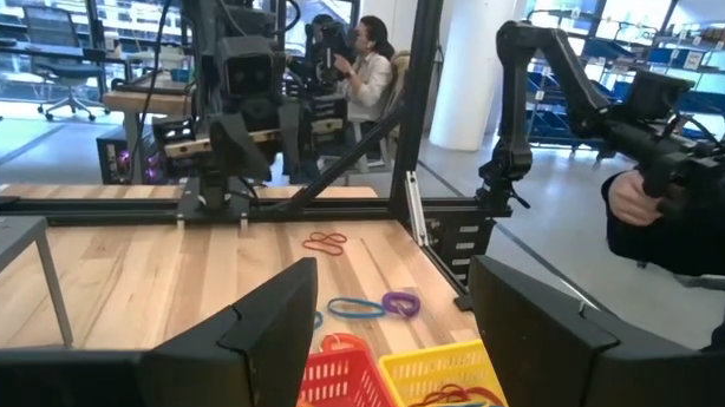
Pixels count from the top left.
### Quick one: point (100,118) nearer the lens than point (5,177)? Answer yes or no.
no

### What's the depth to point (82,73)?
3.64 meters

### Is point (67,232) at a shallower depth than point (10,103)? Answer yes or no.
yes

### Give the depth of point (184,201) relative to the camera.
0.71 meters

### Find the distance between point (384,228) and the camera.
0.76 meters

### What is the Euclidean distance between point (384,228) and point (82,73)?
4.18 meters

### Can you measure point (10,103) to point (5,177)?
1.65 meters

